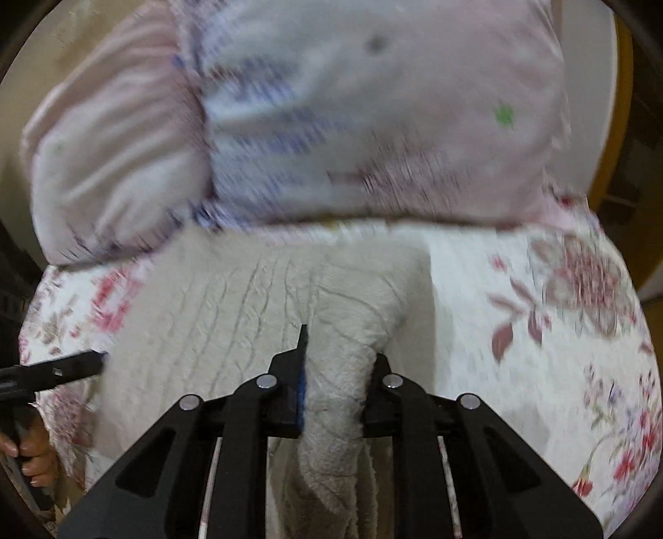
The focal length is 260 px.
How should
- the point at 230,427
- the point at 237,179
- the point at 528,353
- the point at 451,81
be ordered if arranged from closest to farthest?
1. the point at 230,427
2. the point at 451,81
3. the point at 528,353
4. the point at 237,179

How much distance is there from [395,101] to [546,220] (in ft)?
0.805

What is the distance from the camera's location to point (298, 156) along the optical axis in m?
0.212

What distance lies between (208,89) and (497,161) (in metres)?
0.288

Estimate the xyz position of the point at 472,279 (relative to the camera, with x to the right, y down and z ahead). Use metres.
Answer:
(0.135, 0.007, 0.215)

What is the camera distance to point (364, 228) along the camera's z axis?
267 mm

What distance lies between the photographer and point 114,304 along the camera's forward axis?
24.0 cm

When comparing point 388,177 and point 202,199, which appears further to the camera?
point 202,199

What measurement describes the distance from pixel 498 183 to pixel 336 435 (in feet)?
0.772

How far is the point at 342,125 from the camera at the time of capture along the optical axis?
0.185 metres

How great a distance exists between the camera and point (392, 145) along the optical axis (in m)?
0.190

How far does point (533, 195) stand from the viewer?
193 mm

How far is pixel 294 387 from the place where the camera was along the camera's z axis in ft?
0.246

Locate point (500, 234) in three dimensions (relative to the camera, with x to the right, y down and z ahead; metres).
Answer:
(0.190, -0.042, 0.237)

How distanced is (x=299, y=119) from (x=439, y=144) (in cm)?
11.9

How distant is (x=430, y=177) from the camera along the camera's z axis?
0.669 feet

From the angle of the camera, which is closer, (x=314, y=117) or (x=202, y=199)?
(x=314, y=117)

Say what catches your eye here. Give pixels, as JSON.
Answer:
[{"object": "cream cable-knit sweater", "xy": [216, 307]}]
